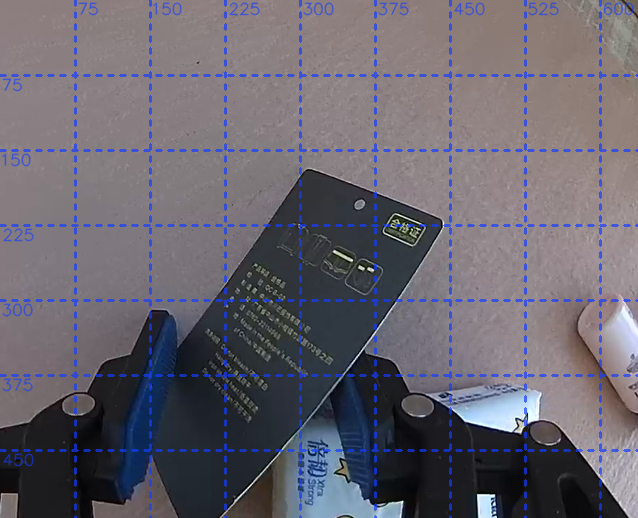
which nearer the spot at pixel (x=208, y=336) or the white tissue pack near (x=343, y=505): the white tissue pack near (x=343, y=505)
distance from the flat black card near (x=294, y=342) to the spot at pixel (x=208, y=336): 2.9 centimetres
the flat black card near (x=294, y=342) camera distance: 10.8 centimetres
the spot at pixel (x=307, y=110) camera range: 13.7 centimetres
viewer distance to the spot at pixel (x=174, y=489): 10.4 centimetres
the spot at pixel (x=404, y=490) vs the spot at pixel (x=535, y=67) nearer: the spot at pixel (x=404, y=490)
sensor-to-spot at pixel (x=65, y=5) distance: 12.9 centimetres
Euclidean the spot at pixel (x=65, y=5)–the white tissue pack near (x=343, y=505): 19.6 centimetres
